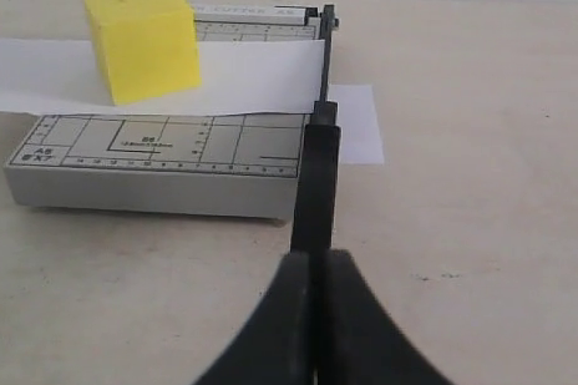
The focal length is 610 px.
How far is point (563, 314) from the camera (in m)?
0.328
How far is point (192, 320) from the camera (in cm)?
32.3
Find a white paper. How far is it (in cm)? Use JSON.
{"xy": [361, 141], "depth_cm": 45.2}
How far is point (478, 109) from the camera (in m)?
0.488
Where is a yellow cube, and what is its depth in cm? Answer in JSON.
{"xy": [140, 20], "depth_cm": 39.4}
